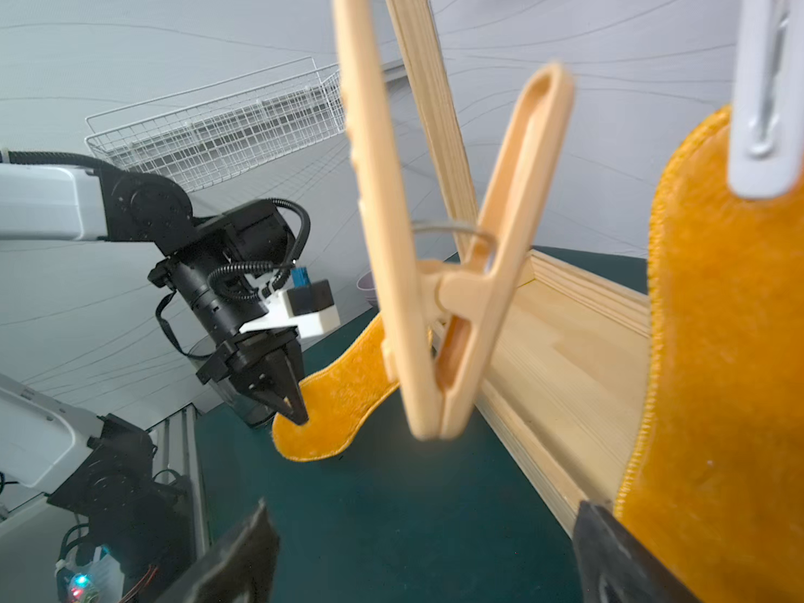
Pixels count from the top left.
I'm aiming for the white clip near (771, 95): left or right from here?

Right!

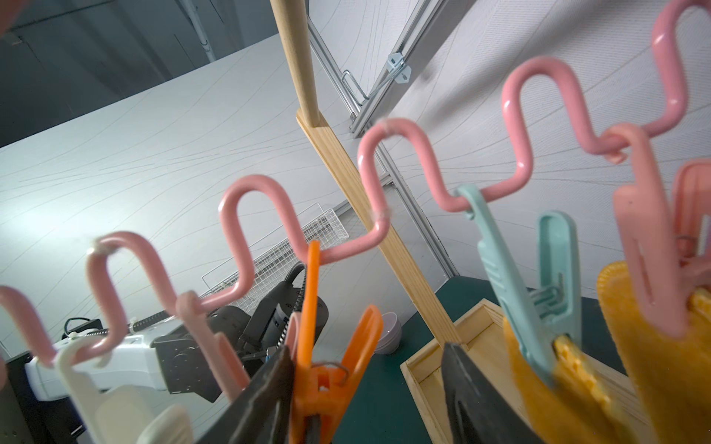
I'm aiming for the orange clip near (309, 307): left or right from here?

Left!

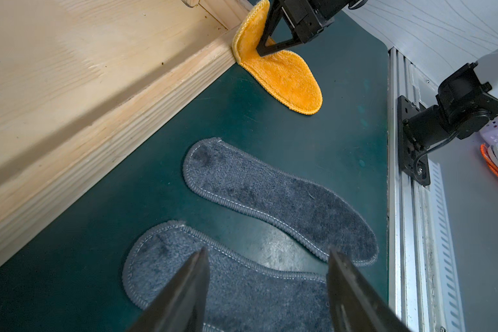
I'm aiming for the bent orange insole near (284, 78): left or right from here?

Right!

